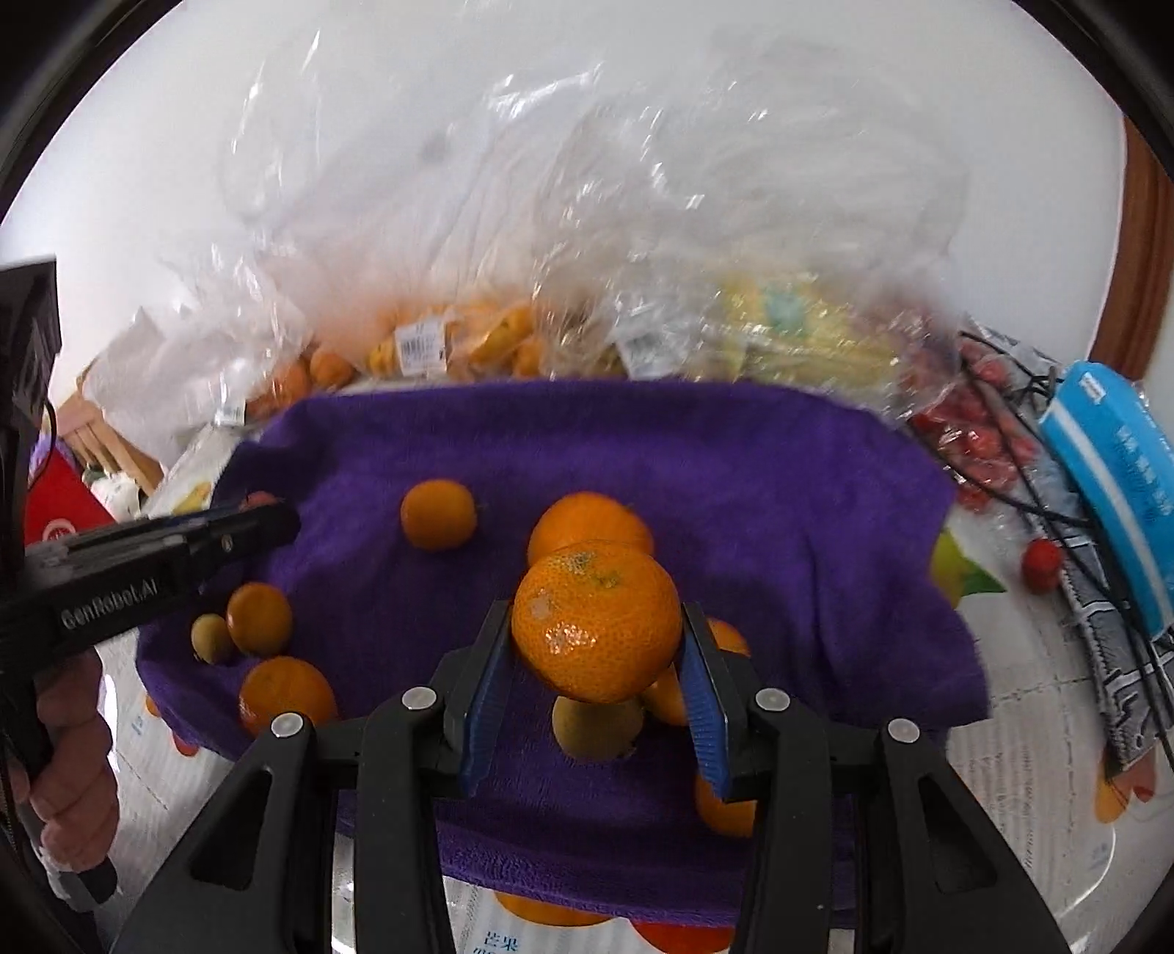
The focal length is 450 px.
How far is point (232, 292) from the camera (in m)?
0.191
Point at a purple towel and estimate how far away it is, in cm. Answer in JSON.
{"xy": [789, 511], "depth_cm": 18.7}
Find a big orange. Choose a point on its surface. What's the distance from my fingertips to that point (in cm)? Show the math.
Where the fingertips would meet: pixel (598, 623), depth ~ 12.9 cm
Big orange: pixel (596, 610), depth ~ 9.6 cm
Ahead = object depth - fingertip depth = 9.6 - 12.9 = -3.3 cm
Right of the fingertips ~ -0.1 cm
Down from the fingertips ~ -1.2 cm
Total distance = sqrt(ahead**2 + right**2 + down**2) = sqrt((-3.3)**2 + (-0.1)**2 + (-1.2)**2) = 3.5 cm
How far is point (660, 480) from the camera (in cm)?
21.2
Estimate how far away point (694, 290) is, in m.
0.196
